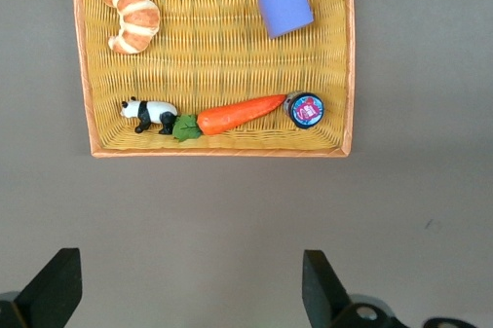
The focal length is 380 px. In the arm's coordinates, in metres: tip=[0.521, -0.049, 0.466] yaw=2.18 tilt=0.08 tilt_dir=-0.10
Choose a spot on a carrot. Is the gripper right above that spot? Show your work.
Carrot: at (219, 120)
Spot straight below the gripper: (223, 128)
Error right in the picture ≈ -0.005 m
Error up in the picture ≈ 0.013 m
Picture right, in the arm's axes = (cos(yaw), sin(yaw)) = (cos(2.18), sin(2.18)) = (-0.572, 0.820)
Picture up, in the arm's axes = (-sin(yaw), cos(yaw)) = (-0.820, -0.572)
Move = error right * picture right + error up * picture up = -0.005 * (-0.572, 0.820) + 0.013 * (-0.820, -0.572) = (-0.008, -0.012) m
Goal = tip + move = (0.521, -0.049) + (-0.008, -0.012) = (0.513, -0.061) m
Distance to move = sqrt((-0.008)^2 + (-0.012)^2) = 0.014 m
Lined up (within 0.02 m)? 0.014 < 0.02, so yes
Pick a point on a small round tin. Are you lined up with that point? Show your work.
Small round tin: at (304, 106)
Spot straight below the gripper: (223, 128)
Error right in the picture ≈ 0.116 m
Error up in the picture ≈ 0.039 m
Picture right, in the arm's axes = (cos(yaw), sin(yaw)) = (cos(2.18), sin(2.18)) = (-0.572, 0.820)
Picture up, in the arm's axes = (-sin(yaw), cos(yaw)) = (-0.820, -0.572)
Move = error right * picture right + error up * picture up = 0.116 * (-0.572, 0.820) + 0.039 * (-0.820, -0.572) = (-0.098, 0.073) m
Goal = tip + move = (0.521, -0.049) + (-0.098, 0.073) = (0.423, 0.024) m
Distance to move = sqrt((-0.098)^2 + 0.073^2) = 0.122 m
Lined up (within 0.02 m)? 0.122 >= 0.02, so no
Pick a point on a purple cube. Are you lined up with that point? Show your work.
Purple cube: at (284, 6)
Spot straight below the gripper: (223, 128)
Error right in the picture ≈ 0.090 m
Error up in the picture ≈ 0.176 m
Picture right, in the arm's axes = (cos(yaw), sin(yaw)) = (cos(2.18), sin(2.18)) = (-0.572, 0.820)
Picture up, in the arm's axes = (-sin(yaw), cos(yaw)) = (-0.820, -0.572)
Move = error right * picture right + error up * picture up = 0.090 * (-0.572, 0.820) + 0.176 * (-0.820, -0.572) = (-0.196, -0.027) m
Goal = tip + move = (0.521, -0.049) + (-0.196, -0.027) = (0.325, -0.076) m
Distance to move = sqrt((-0.196)^2 + (-0.027)^2) = 0.198 m
Lined up (within 0.02 m)? 0.198 >= 0.02, so no
